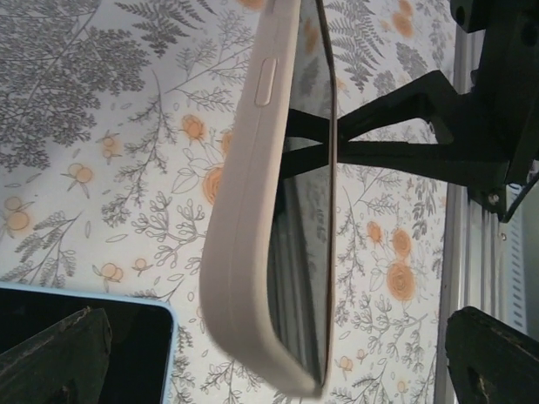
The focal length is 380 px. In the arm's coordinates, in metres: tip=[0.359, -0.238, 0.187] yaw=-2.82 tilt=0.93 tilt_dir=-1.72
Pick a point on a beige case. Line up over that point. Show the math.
Beige case: at (233, 279)
Going straight down, the gripper lands at: (137, 332)
Offset right in the image ~ -0.025 m (measured parallel to the ground, though from here the point appears right of the landing spot)
Offset up in the image ~ 0.007 m
Image right, in the arm's axes = (cos(yaw), sin(yaw)) = (cos(-2.82), sin(-2.82)) = (-0.949, -0.316)
Image up, in the arm's axes = (-sin(yaw), cos(yaw)) = (0.316, -0.949)
Move = offset right * image right + offset up * image up = -0.025 * (-0.949, -0.316) + 0.007 * (0.316, -0.949) = (0.026, 0.001) m
Goal = tip + move = (0.359, -0.238) + (0.026, 0.001) = (0.385, -0.237) m
Distance to move = sqrt(0.026**2 + 0.001**2) = 0.026 m
Already lined up (within 0.02 m)? 0.026 >= 0.02, so no
